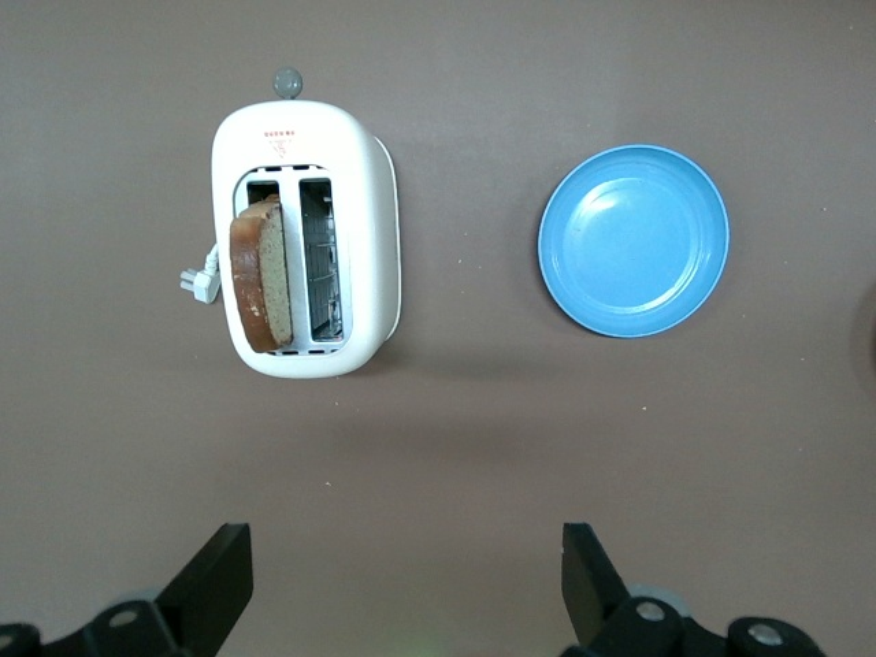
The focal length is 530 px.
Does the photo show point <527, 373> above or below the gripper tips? above
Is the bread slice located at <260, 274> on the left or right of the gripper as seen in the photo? left
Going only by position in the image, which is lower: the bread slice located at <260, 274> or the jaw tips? the jaw tips
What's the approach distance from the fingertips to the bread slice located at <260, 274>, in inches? 7.9
